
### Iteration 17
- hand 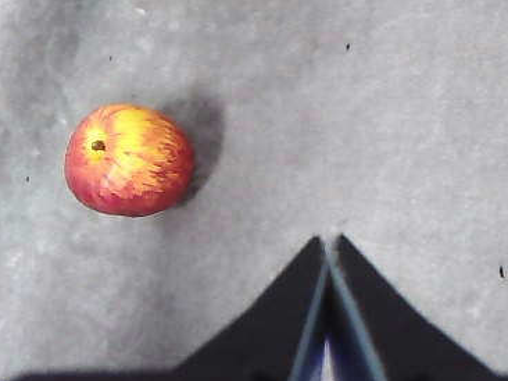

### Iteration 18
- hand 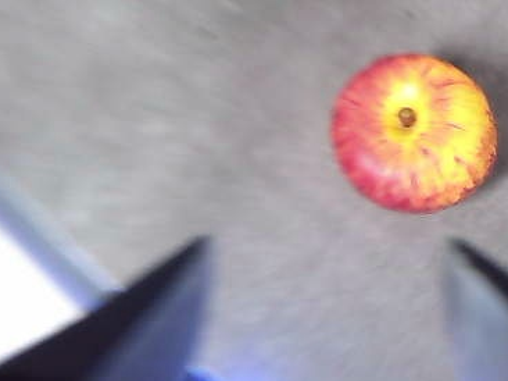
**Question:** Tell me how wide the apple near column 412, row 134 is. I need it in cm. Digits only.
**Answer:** 7

